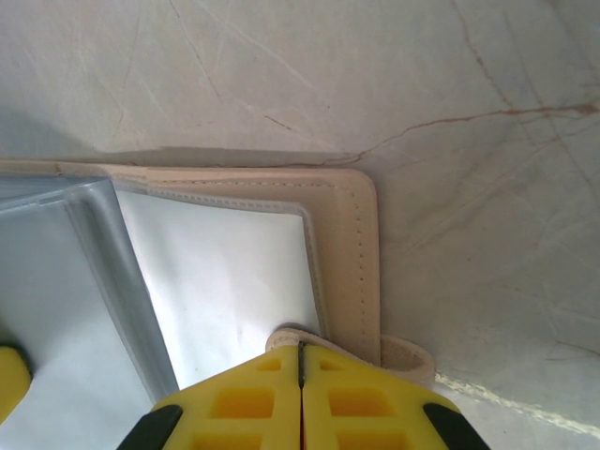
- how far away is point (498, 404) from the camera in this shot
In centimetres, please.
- 8.4 cm
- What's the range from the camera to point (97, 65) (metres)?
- 0.093 m
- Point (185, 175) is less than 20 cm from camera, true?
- yes
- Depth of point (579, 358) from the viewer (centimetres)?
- 7.1 cm
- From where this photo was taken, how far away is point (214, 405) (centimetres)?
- 6.4 cm
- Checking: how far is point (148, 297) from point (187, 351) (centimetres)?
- 2.3 cm
